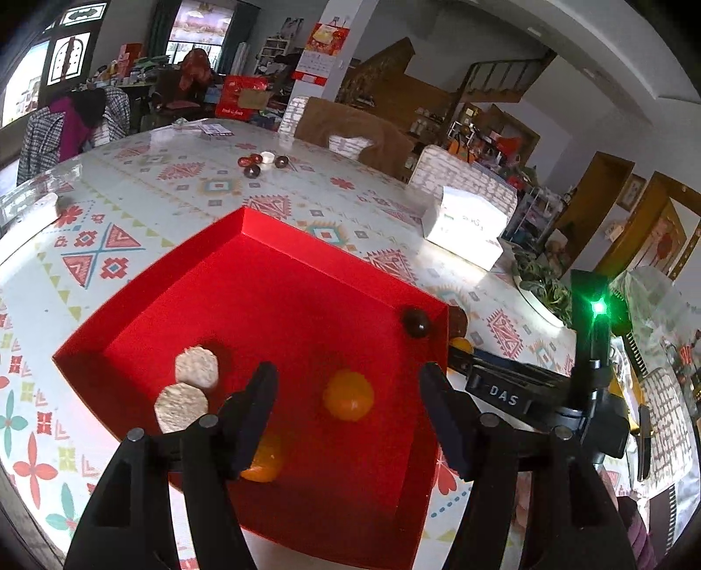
Input: depth from camera for point 171,349
Measure in mm. Leave out the unit.
Output: 158
Input: How far away does point 203,306 sit from the point where this was shot? Measure in mm. Leave out the unit.
Output: 195
Input: Please report the distance between the lens and point 485,150. Measure in mm. Leave out the unit.
Output: 2435
Input: From the viewpoint of this shot, is point 317,457 under 90 mm away?
Output: no
Input: Point 338,451 vs point 242,500, which is nearer the lens?
Output: point 242,500
Input: From this vantage point, how far off is point 253,484? Measure in mm. Leave out the unit.
Output: 119
Input: How far is point 338,451 to point 253,484? Measure in mm. Leave out the unit.
Output: 59
